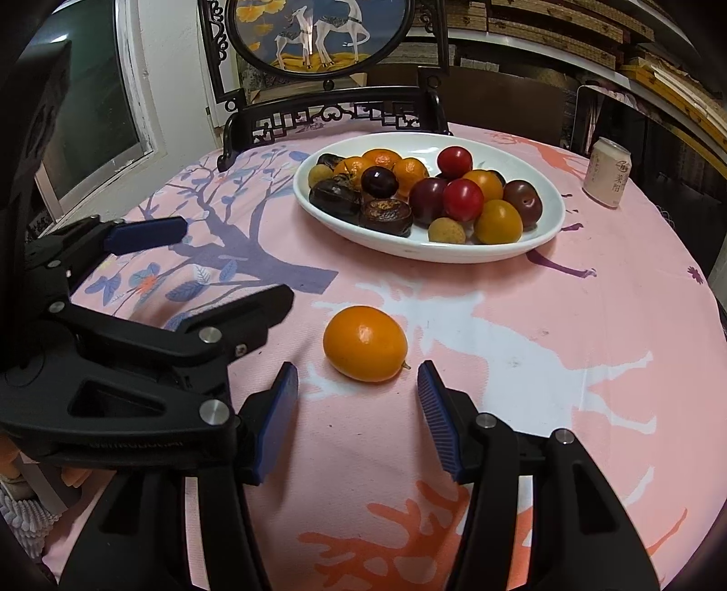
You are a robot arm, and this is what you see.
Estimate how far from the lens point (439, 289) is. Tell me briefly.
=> Seen from the camera, point (439, 289) lies at a depth of 17.5 cm.
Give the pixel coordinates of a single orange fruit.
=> (366, 343)
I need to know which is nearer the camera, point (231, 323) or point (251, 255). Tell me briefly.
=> Looking at point (231, 323) and point (251, 255), what sits nearer the lens is point (231, 323).
